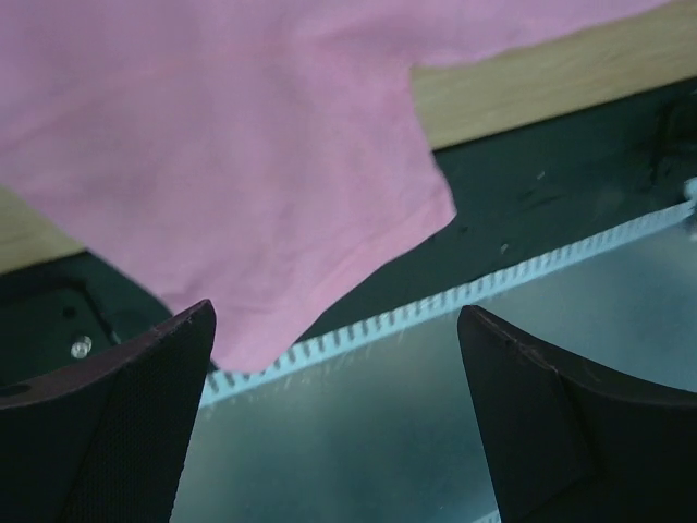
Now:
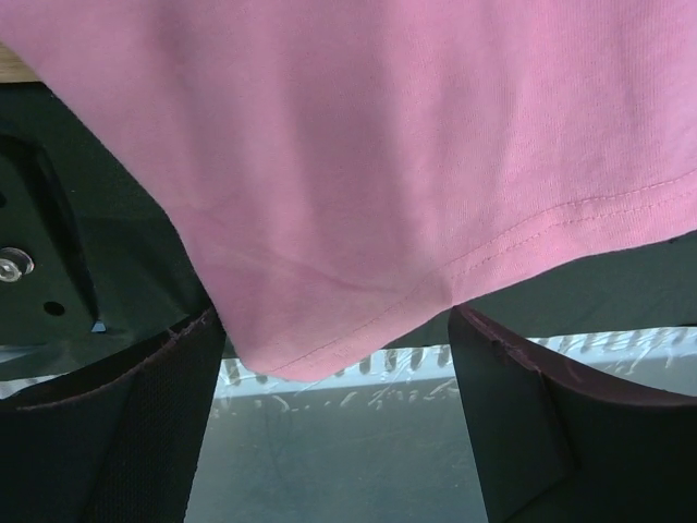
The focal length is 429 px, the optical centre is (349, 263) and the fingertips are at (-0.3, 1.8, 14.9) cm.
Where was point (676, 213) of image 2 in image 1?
[414, 231]
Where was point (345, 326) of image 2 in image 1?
[268, 333]
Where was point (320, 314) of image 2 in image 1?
[254, 330]
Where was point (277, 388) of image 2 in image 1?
[244, 387]
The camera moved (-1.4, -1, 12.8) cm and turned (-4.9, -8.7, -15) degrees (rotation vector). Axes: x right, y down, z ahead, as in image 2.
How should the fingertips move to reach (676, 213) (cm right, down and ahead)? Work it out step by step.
Match in image 1: (414, 231)
Lens distortion: small
Without the rotation = (414, 231) rotated by (4.9, 8.7, 15) degrees = (494, 220)
Shift in x = 494 - 676 = -182 px
Pixels from centre = 494 - 349 = 145 px
Depth = (focal length * move right - pixels from centre * move ahead) / shift = (429 * (-1.4) - 145 * 12.8) / (-182) = (-600.6 - 1856) / (-182) = -2456.6 / (-182) = 13.5 cm
Right of the camera ~ 10.5 cm
Down from the camera ~ -1.6 cm
From the fingertips = (right, down, depth) - fingertips = (10.5, -1.6, 13.5) - (-0.3, 1.8, 14.9) = (10.8, -3.4, -1.4) cm
Would closing now pinch that exact spot? no
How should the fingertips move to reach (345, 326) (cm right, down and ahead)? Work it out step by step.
Match in image 1: (268, 333)
Lens distortion: small
Without the rotation = (268, 333) rotated by (4.9, 8.7, 15) degrees = (324, 281)
Shift in y = 281 - 326 = -45 px
Pixels from centre = 281 - 263 = 18 px
Depth = (focal length * move down - pixels from centre * move ahead) / shift = (429 * (-1) - 18 * 12.8) / (-45) = (-429 - 230.4) / (-45) = -659.4 / (-45) = 14.7 cm
Right of the camera = (x - centre x) * depth / focal length = (345 - 349) * 14.7 / 429 = -0.1 cm
Down from the camera = (y - centre y) * depth / focal length = (326 - 263) * 14.7 / 429 = 2.2 cm
From the fingertips = (right, down, depth) - fingertips = (-0.1, 2.2, 14.7) - (-0.3, 1.8, 14.9) = (0.2, 0.4, -0.2) cm
Would closing now pinch that exact spot? yes
